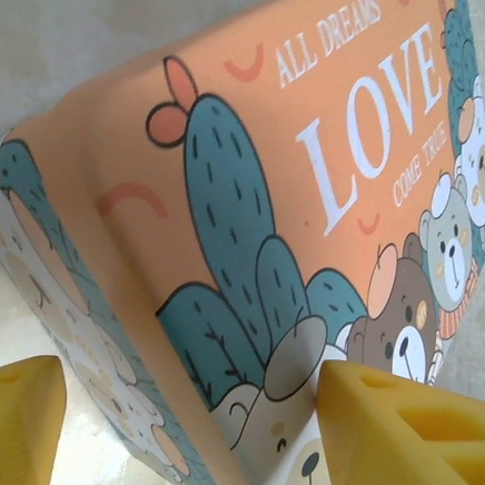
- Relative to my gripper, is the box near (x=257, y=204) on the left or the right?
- Right
